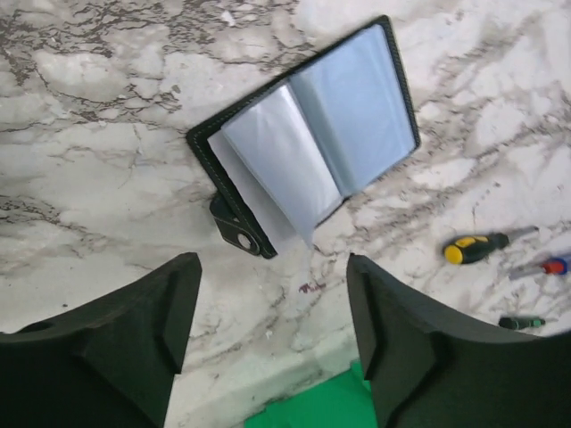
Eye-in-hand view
Prompt: Relative to my gripper, is the card holder at 238,134 on the left or the right?
Response: I'm going with left.

Prompt: How far past the fingertips, in the pointing direction, is the card holder at 238,134? In cm, please. No need to be exact.
Response: The card holder at 238,134 is 9 cm ahead.

